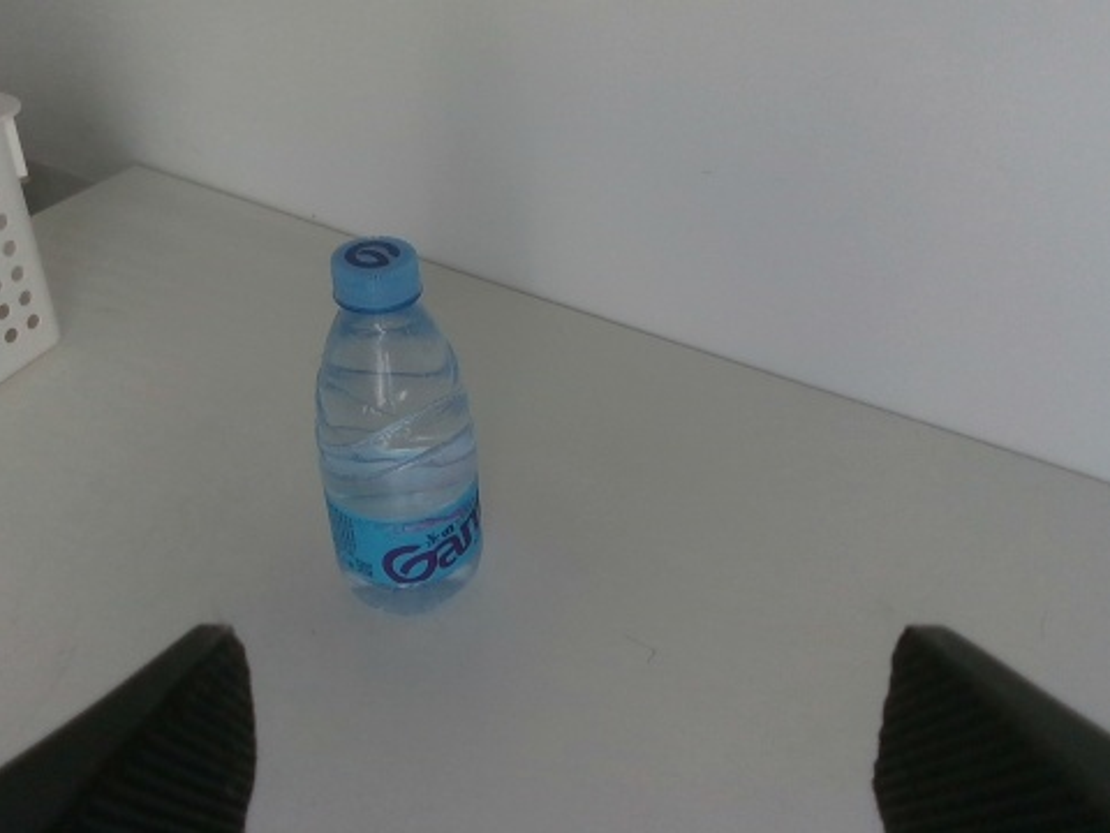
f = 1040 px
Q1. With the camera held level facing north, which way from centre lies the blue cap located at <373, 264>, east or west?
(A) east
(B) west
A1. (B)

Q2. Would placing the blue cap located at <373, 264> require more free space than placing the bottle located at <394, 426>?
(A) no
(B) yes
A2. (A)

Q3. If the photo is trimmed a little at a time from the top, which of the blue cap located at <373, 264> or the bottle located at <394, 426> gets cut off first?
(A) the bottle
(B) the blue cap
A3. (B)

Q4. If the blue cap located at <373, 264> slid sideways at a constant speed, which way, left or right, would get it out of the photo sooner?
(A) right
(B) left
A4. (B)

